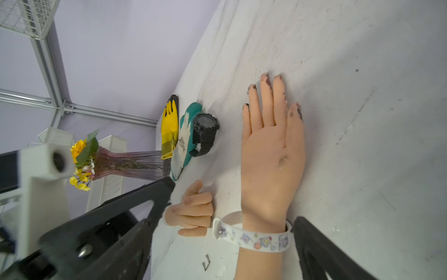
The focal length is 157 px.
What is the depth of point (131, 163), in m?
0.51
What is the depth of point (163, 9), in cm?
42.7
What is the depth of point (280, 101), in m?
0.20
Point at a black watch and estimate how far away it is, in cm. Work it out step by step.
Position in the image: (205, 128)
Edge pixels: (202, 154), (207, 114)
Size in the image = √((207 − 202)² + (154 − 114)²) = 40 px
True size ≈ 8.3 cm
Depth = focal length × true size ÷ size in the image = 157 × 8.3 ÷ 40 = 32.6 cm
